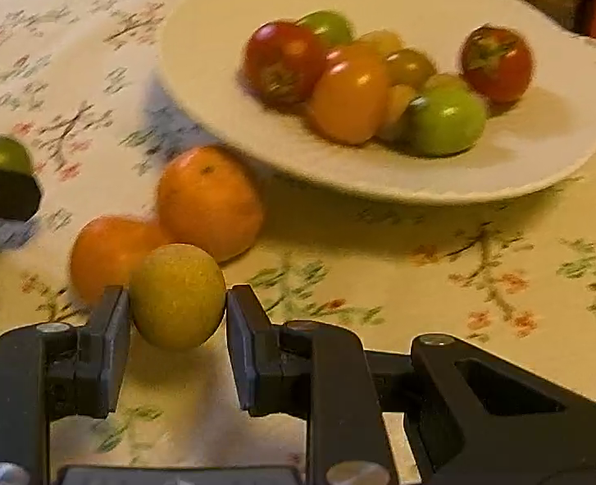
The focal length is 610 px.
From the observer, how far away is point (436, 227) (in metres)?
0.24

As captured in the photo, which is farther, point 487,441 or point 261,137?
point 261,137

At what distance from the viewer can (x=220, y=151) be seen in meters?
0.22

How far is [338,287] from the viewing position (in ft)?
0.72

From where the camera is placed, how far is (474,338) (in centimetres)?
20.8

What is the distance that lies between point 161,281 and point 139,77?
20.7 cm

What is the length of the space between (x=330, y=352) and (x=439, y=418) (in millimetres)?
21

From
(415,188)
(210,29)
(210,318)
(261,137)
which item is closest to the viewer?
(210,318)

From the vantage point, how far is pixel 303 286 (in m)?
0.22

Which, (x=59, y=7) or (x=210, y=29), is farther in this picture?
(x=59, y=7)

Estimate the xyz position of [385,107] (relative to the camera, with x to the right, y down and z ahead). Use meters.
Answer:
(0.038, -0.055, 0.251)

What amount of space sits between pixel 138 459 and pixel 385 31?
234mm

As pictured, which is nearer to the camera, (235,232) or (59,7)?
(235,232)

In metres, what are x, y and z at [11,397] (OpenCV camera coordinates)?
(-0.036, 0.021, 0.071)

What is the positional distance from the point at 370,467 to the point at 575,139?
20.9 cm

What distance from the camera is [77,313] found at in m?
0.21

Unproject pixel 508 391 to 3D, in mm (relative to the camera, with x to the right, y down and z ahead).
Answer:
(31, 22, 85)

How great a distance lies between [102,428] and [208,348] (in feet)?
0.14

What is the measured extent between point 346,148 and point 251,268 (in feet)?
0.23

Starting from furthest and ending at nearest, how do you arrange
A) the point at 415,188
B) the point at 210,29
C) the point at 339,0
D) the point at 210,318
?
the point at 339,0, the point at 210,29, the point at 415,188, the point at 210,318

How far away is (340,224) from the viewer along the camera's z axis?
0.792 ft

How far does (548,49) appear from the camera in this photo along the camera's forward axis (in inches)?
11.34

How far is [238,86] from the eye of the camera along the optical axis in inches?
10.61
